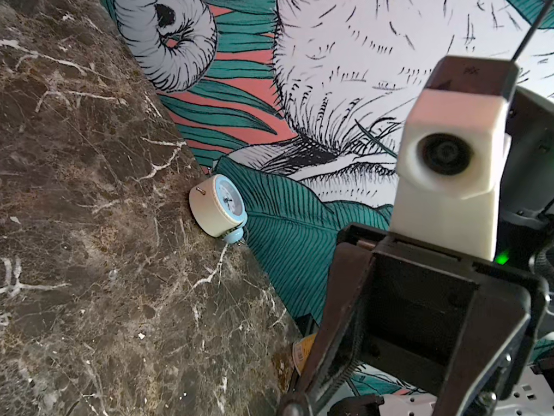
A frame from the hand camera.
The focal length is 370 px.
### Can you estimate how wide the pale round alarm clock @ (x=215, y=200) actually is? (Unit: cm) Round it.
About 8 centimetres.

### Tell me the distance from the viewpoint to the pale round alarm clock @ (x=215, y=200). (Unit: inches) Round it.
About 22 inches.

